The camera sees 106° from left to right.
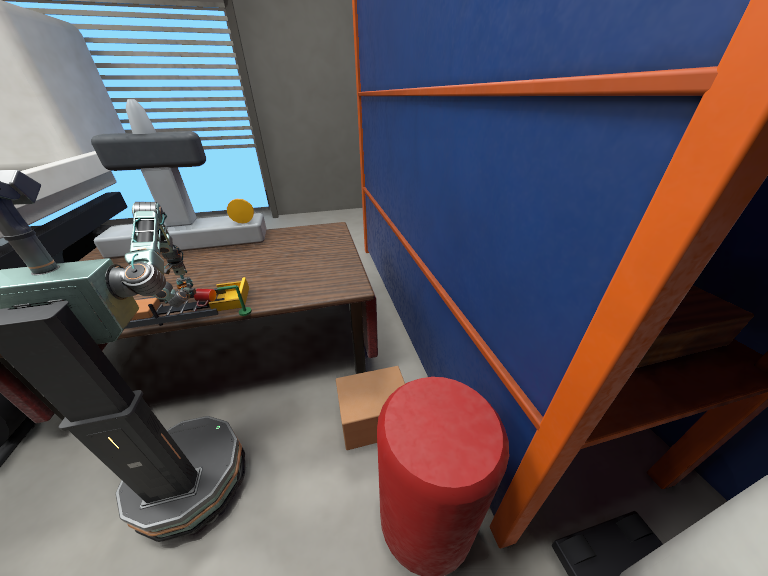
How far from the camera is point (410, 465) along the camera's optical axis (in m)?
0.985

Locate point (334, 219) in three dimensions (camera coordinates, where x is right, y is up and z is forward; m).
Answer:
(-0.917, 1.268, 5.391)

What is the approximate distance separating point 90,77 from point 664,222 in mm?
5876

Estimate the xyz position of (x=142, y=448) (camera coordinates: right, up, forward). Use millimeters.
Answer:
(-996, -662, 1201)

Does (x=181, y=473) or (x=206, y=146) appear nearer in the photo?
(x=181, y=473)

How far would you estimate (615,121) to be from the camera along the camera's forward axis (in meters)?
0.660

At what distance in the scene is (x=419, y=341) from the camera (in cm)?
237.1

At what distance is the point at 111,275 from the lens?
1.013m

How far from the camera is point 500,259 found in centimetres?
115.2

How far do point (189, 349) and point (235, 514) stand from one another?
1.570 metres

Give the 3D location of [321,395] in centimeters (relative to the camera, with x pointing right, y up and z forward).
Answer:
(-47.7, -82.0, 222.2)

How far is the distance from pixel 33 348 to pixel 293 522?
4.576 ft

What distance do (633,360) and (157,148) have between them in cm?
282.8

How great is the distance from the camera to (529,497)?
3.750 ft

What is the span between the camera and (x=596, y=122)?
2.303 ft

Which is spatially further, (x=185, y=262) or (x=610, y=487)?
(x=185, y=262)

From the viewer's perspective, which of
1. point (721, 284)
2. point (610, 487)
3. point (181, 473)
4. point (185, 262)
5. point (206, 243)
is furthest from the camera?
point (206, 243)

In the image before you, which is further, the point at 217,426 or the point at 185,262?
the point at 185,262

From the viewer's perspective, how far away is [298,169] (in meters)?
5.270

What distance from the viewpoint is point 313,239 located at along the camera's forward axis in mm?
2573

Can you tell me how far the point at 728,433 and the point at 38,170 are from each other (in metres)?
4.855

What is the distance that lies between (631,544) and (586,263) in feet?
5.186

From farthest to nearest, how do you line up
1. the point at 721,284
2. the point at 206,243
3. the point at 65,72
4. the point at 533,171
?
the point at 65,72 > the point at 206,243 > the point at 721,284 > the point at 533,171
